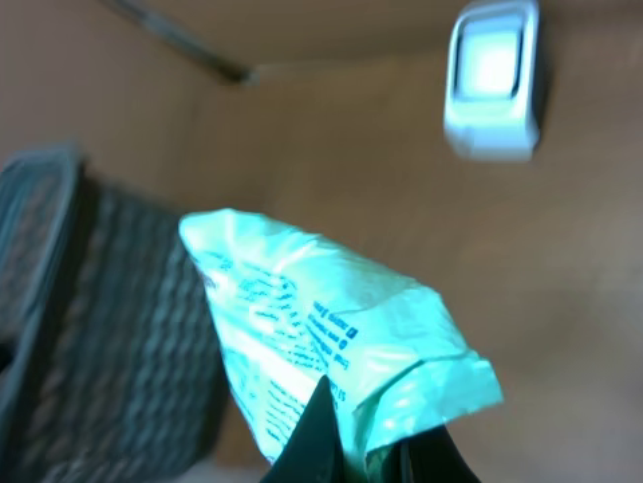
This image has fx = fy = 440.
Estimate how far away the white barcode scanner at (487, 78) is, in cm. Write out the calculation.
True size ≈ 9.6 cm
Opposite edges: (448, 76), (544, 83)
Apparent size = √((544 − 448)² + (83 − 76)²) = 96 px
Depth = focal length × true size ÷ apparent size = 440 × 9.6 ÷ 96 = 44.0 cm
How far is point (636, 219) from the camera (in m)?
0.384
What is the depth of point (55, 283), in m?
0.415
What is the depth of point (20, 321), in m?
0.417
